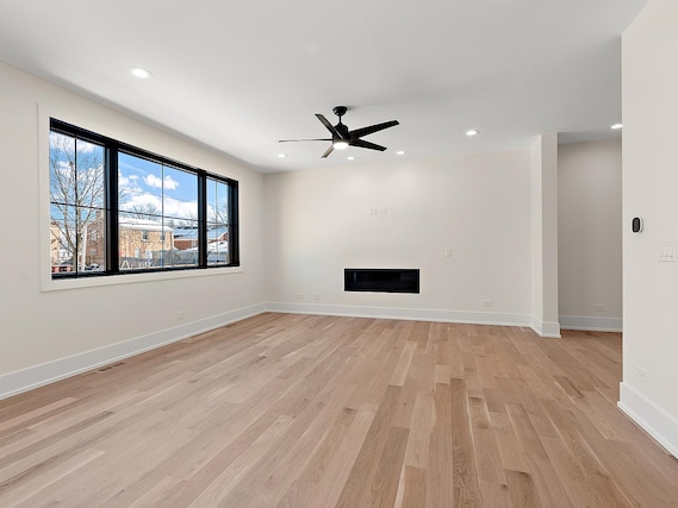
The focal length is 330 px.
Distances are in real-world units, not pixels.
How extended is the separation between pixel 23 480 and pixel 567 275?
6.08 meters

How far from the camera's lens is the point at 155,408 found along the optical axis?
94.6 inches

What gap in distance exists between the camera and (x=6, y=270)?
102 inches

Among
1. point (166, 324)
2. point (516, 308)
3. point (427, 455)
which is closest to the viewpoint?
point (427, 455)

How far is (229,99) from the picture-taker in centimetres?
331

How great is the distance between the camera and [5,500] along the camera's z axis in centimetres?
148

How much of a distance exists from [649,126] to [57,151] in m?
4.76

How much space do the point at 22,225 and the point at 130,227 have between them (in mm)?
1155

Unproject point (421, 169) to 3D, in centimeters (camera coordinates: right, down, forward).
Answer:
(137, -142, 567)

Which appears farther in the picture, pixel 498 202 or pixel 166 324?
pixel 498 202

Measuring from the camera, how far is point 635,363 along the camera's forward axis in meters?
2.36

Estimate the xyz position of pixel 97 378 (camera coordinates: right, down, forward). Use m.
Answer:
(-2.22, 1.15, 2.98)

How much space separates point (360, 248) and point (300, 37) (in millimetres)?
3977

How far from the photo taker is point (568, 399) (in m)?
2.65

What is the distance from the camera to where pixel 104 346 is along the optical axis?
3.38 m

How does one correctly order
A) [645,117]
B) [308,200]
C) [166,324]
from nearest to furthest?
[645,117] → [166,324] → [308,200]

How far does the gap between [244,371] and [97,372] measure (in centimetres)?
143

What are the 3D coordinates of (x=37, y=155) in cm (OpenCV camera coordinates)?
(-265, -87, 282)

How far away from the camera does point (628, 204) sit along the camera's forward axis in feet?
8.01

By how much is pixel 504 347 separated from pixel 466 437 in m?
2.30

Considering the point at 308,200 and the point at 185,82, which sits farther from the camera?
the point at 308,200

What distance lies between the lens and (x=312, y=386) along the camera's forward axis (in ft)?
9.39

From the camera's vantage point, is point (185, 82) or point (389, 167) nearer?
point (185, 82)
